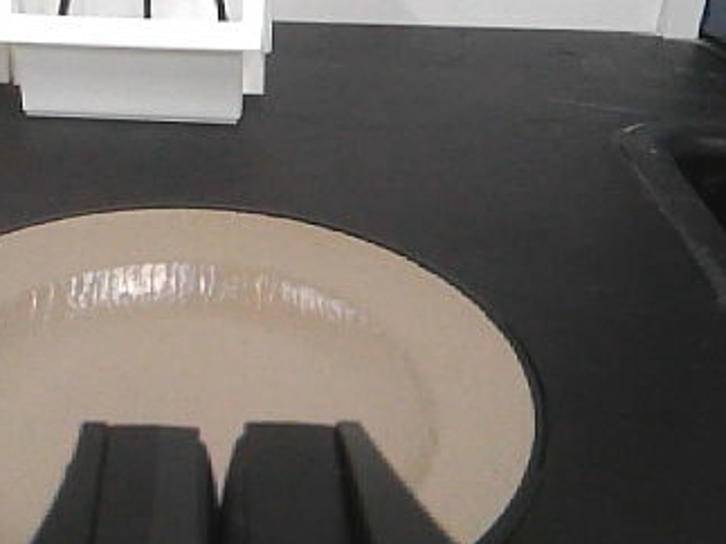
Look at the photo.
How much farther away does the disk at (180, 360) sit than the point at (10, 511)?
73 millimeters.
As seen in the photo, which lies farther from the camera: the point at (565, 345) or the black counter at (587, 138)?
The black counter at (587, 138).
Work out which of the point at (183, 165) and the point at (380, 37) is closer to the camera.
The point at (183, 165).
the camera and the point at (475, 176) more than 1000 millimeters apart?
No.
Would you say the point at (421, 297) or the point at (558, 120) is farther from the camera?
The point at (558, 120).
Between the black counter at (587, 138) and the disk at (180, 360), how far is it?
347 millimeters.
The point at (380, 37) is how far from the point at (421, 297)?
440 millimeters.
